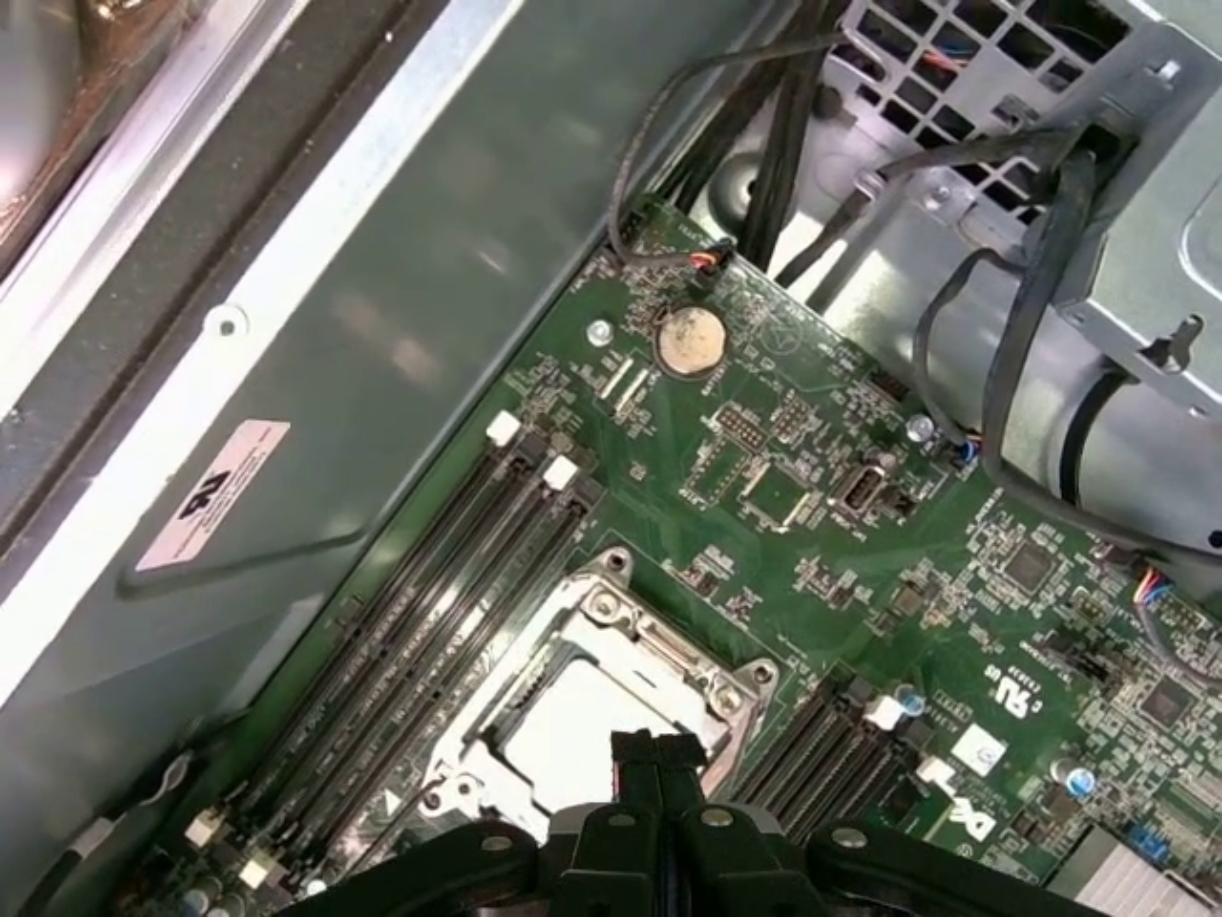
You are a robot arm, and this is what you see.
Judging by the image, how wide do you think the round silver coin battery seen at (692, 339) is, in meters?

0.020 m.

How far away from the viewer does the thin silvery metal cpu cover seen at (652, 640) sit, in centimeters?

22.5 cm.

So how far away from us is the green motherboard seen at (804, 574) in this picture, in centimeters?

23.0 cm.

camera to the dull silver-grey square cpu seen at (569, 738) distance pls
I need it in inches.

8.8 in.

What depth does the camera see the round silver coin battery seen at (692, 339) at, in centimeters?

22.4 cm.

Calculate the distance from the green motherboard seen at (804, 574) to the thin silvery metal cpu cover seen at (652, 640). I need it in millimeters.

51 mm.

